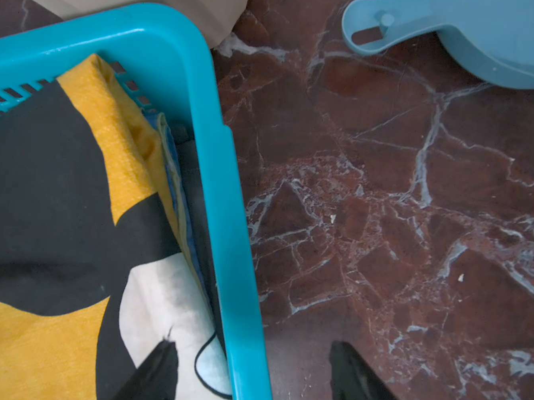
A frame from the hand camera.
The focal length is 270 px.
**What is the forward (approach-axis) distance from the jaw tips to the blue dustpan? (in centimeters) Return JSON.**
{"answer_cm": 17.6}

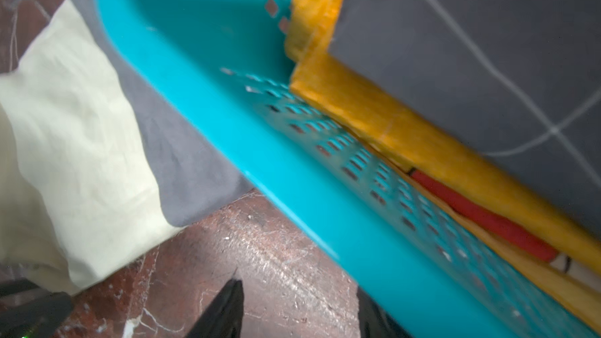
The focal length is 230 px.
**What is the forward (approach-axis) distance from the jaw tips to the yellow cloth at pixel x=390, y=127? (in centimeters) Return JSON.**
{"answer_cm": 3.4}

